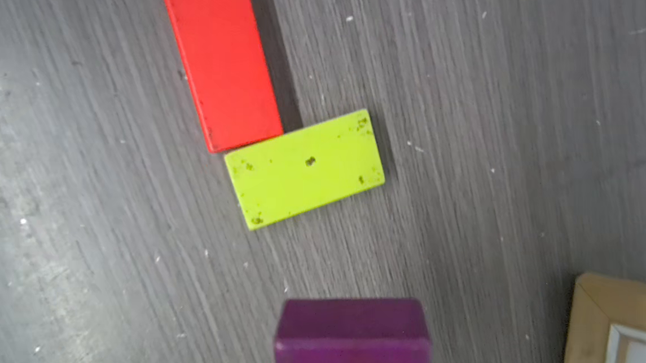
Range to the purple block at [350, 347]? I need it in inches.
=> Roughly 2.8 in from the viewpoint.
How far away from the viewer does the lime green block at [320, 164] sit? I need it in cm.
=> I'd estimate 15.5 cm.
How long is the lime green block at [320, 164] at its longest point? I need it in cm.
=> It's about 6.0 cm long.
